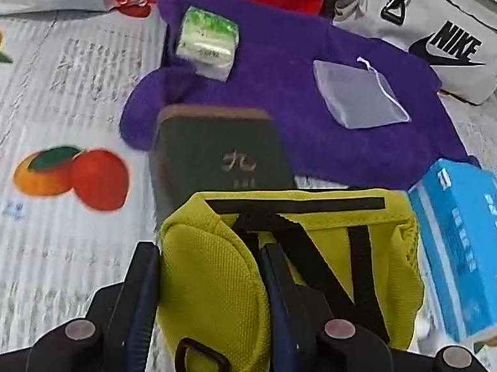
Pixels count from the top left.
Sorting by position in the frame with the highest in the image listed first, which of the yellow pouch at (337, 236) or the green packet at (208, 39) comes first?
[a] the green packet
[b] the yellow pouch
a
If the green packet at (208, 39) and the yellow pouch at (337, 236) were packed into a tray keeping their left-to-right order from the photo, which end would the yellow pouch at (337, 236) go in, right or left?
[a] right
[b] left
a
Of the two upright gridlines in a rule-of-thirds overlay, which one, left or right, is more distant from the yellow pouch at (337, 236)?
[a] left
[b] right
a
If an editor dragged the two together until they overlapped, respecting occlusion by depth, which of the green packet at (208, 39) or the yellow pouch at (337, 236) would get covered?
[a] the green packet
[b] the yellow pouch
a
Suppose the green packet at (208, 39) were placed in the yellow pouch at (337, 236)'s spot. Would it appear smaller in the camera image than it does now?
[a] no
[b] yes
a
